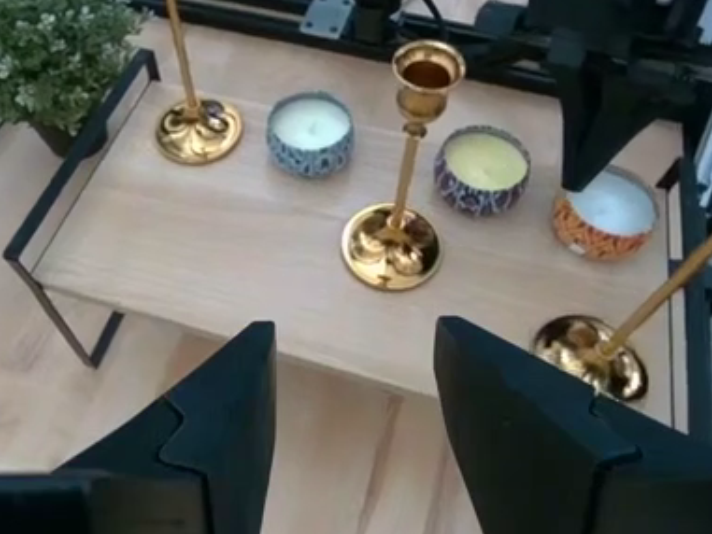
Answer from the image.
**Were the round candle tin seen at column 483, row 161 exchanged with an item placed at the very middle of the picture, in which direction, left or right, would the item be carried?**
right

**Suppose the planner mirrors the frame horizontally. Which side, left or right, holds the round candle tin seen at column 483, row 161?**
left

